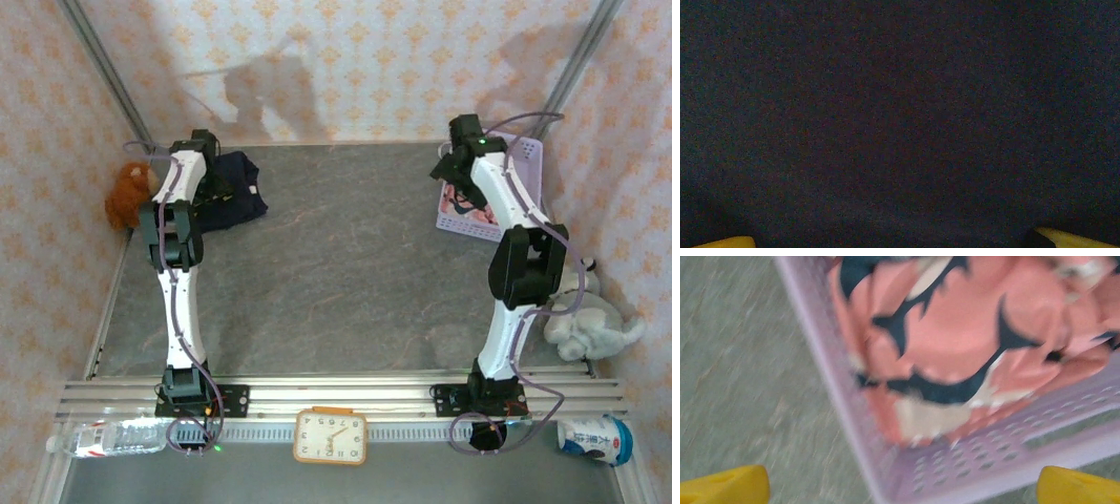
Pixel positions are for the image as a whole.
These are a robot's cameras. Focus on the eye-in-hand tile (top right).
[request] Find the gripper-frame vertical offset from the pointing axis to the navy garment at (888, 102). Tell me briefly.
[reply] Just 4.2 centimeters up.
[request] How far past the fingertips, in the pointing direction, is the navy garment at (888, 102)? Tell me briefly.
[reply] About 1.4 centimeters, forward only.
